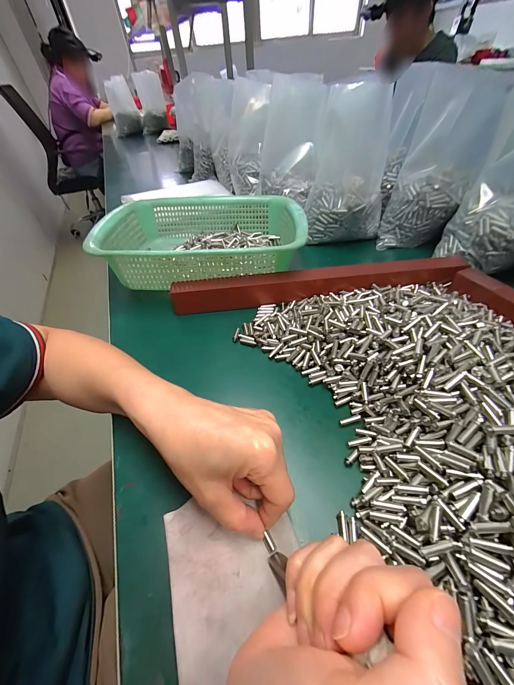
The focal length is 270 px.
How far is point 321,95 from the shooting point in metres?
0.430

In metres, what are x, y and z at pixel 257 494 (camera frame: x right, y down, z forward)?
(0.000, 0.106, 0.188)

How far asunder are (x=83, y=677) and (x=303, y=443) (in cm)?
29.0

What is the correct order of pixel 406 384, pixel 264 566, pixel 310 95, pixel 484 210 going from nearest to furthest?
pixel 264 566, pixel 406 384, pixel 484 210, pixel 310 95

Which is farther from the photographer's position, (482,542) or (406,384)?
(406,384)

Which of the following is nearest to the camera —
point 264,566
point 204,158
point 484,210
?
point 264,566

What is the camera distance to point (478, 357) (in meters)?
0.226

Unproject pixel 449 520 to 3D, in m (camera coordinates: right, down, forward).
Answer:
(0.121, 0.113, 0.170)

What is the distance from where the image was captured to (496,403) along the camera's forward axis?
198 mm

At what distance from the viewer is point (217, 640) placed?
0.157m

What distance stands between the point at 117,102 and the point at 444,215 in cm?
152.4

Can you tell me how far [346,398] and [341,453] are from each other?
0.054 meters

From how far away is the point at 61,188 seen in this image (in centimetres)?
216.2

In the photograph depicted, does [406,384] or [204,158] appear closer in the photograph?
[406,384]

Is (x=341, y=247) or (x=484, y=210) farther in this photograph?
(x=341, y=247)

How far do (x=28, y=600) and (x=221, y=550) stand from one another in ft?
0.670

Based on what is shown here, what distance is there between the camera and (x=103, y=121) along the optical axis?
165.4cm

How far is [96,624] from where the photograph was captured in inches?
10.96

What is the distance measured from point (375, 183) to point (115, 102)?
4.698 ft

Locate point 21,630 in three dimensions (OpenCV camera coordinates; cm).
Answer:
(-19.1, 23.4, 21.8)

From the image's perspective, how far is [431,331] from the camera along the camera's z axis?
24.7 cm

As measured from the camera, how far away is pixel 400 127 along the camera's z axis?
0.447 metres

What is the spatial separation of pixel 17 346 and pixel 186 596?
9.48 inches
